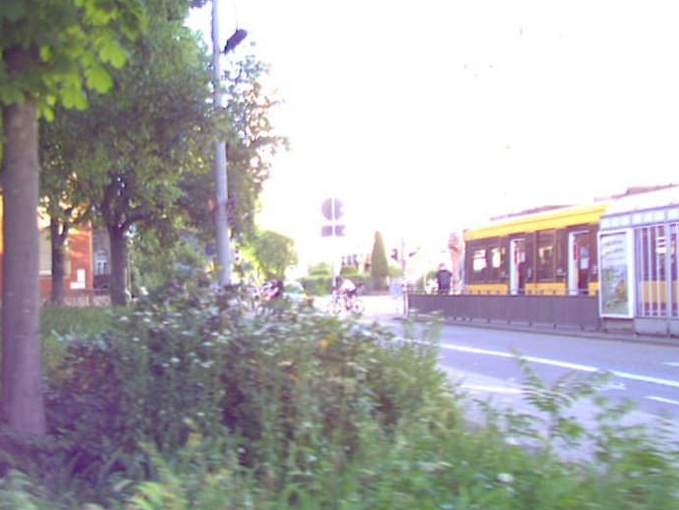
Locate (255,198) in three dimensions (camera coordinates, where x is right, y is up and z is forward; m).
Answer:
(-2.79, 1.77, 32.33)

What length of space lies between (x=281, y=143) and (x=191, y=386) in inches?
1108

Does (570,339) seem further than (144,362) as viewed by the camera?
Yes

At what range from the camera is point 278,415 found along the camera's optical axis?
228 inches

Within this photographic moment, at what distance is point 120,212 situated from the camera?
29.3 metres

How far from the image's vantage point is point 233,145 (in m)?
15.0

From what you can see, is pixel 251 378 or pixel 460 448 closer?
pixel 460 448

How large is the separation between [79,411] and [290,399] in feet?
4.22

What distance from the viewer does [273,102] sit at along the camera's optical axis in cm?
3248

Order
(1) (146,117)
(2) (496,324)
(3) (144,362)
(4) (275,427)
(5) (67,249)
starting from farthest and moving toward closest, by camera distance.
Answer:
(5) (67,249) → (2) (496,324) → (1) (146,117) → (4) (275,427) → (3) (144,362)

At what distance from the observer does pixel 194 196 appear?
102 ft

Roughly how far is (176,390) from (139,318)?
3.15 feet

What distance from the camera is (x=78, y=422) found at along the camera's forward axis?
5.76 m

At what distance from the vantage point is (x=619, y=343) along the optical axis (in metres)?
21.0

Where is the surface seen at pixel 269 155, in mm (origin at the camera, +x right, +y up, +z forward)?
(-2425, 3212, 33275)

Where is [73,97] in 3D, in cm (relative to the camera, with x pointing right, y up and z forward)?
(-162, 94, 593)

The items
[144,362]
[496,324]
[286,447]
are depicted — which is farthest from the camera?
[496,324]

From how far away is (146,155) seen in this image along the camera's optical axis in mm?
13957

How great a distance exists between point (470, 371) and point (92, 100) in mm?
2828

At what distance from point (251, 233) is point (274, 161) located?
8.15ft

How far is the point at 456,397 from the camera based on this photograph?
7426mm

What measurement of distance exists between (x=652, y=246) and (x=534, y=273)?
411 inches

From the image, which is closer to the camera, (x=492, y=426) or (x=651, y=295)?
(x=492, y=426)
